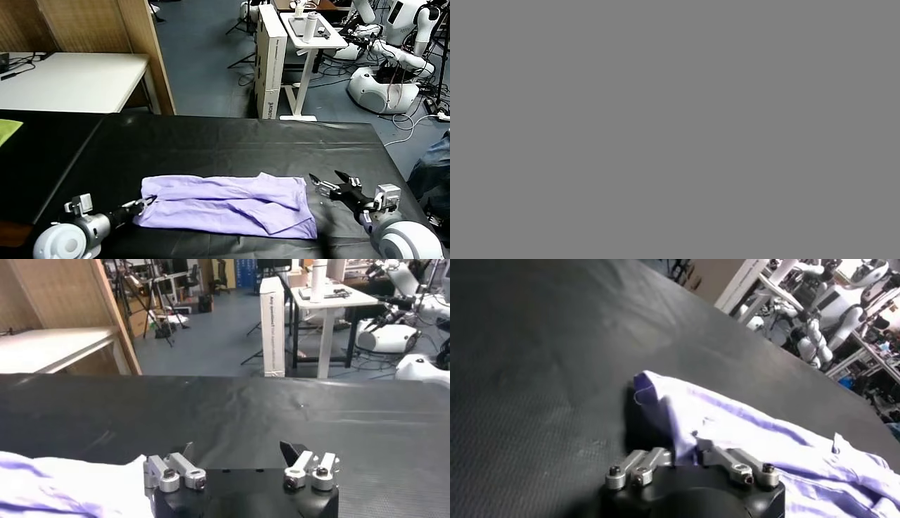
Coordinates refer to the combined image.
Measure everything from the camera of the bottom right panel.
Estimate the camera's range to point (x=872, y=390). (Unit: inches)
approximately 154.4 in
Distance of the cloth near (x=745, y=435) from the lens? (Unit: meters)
approximately 0.293 m
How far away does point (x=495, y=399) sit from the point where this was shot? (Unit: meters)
approximately 0.168 m
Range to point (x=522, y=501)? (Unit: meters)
approximately 0.141 m
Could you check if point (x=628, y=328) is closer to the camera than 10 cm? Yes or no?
no
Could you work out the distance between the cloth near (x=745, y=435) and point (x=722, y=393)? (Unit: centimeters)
approximately 7.3 cm
